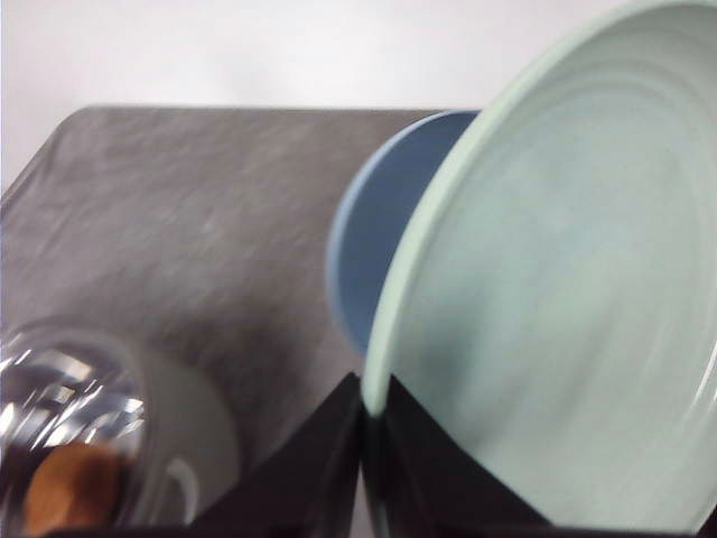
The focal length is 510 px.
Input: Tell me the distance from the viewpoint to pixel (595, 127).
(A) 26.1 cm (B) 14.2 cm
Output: B
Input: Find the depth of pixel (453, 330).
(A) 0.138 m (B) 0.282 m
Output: A
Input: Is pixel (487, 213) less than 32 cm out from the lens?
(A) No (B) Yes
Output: B
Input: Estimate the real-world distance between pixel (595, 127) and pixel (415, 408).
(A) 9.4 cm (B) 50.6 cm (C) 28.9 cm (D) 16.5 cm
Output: A
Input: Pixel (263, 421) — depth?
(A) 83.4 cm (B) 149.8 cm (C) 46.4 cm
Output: C
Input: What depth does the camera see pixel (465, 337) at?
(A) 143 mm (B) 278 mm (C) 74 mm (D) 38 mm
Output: A
